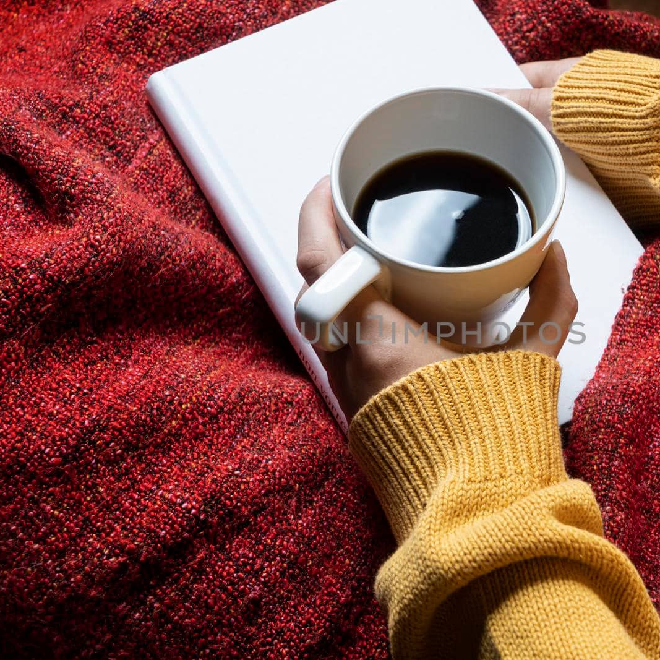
1. What's the spatial distance between the white ceramic mug seen at (424,135) and the black coffee seen at (444,211)?
[A] 3.1 centimeters
[B] 7.6 centimeters
[C] 4.9 centimeters
[D] 2.0 centimeters
A
2. What's the spatial distance between the spot at pixel (518,360) and the ribbed cuff seen at (460,428)?
[A] 1.0 centimeters
[B] 3.6 centimeters
[C] 1.9 centimeters
B
3. What's the spatial distance between the spot at pixel (255,336) and the spot at pixel (353,99)?
[A] 5.9 centimeters
[B] 12.0 centimeters
[C] 24.7 centimeters
B
4. What's the distance to the spot at pixel (353,99) from the camera position?
[A] 105.9 centimeters
[B] 48.4 centimeters
[C] 22.1 centimeters
[D] 10.1 centimeters
B
5. Of the spot at pixel (255,336) and the white ceramic mug seen at (424,135), which sits deeper in the scene?
[A] the white ceramic mug seen at (424,135)
[B] the spot at pixel (255,336)
B
6. Does the camera see the ribbed cuff seen at (460,428) from a shorter distance than the spot at pixel (409,53)?
[A] Yes
[B] No
A
